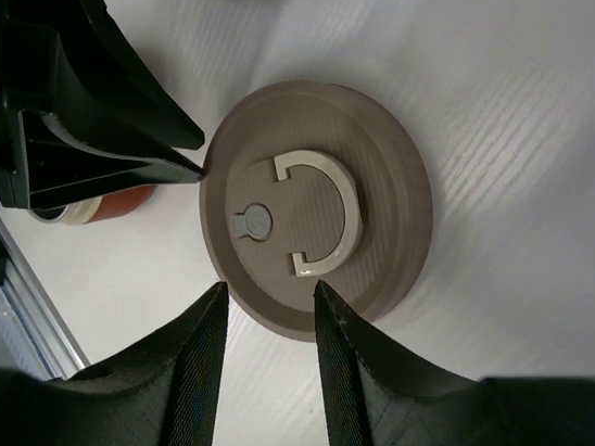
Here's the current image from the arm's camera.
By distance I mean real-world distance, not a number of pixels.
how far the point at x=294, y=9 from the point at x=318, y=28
1.6 centimeters.
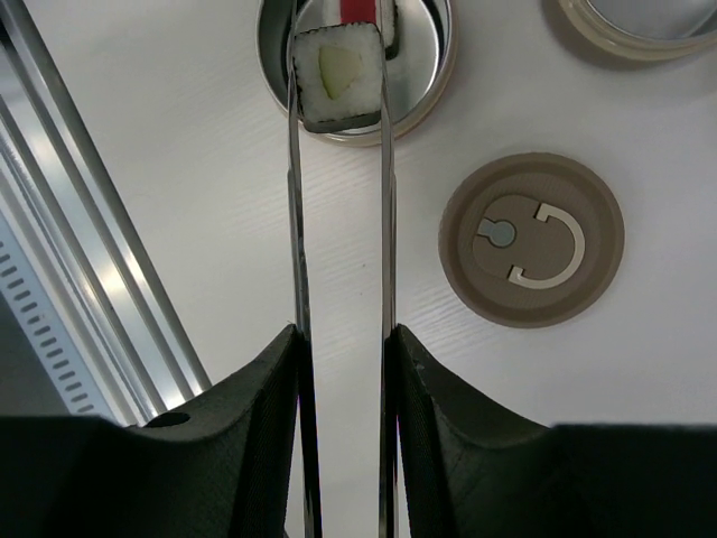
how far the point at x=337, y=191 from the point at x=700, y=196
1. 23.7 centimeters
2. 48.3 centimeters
1.
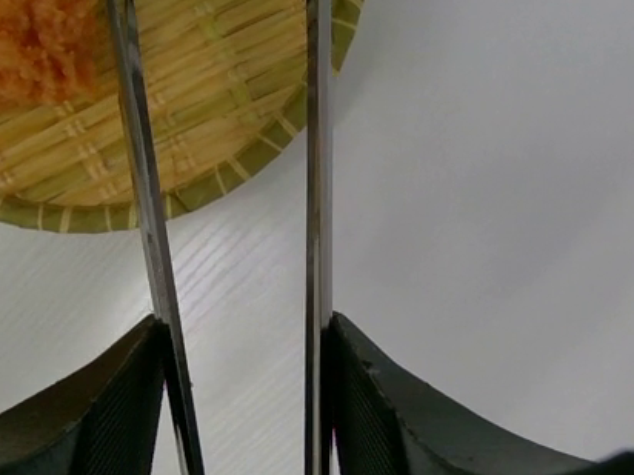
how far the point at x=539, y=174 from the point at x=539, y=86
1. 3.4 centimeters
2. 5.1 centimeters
1.
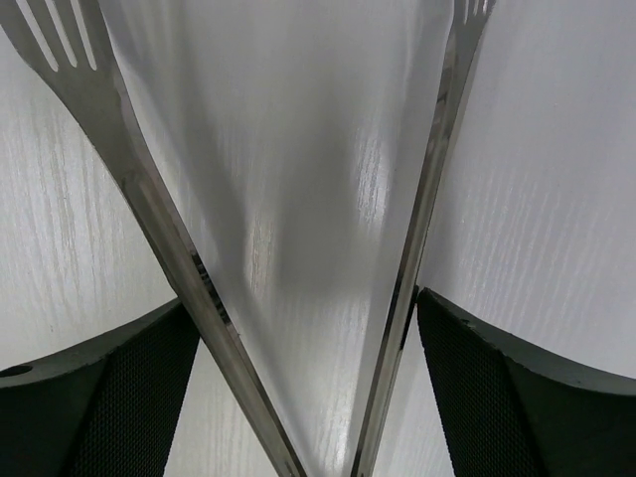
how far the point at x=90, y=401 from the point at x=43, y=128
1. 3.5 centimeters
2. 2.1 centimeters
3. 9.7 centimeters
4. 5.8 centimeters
3.
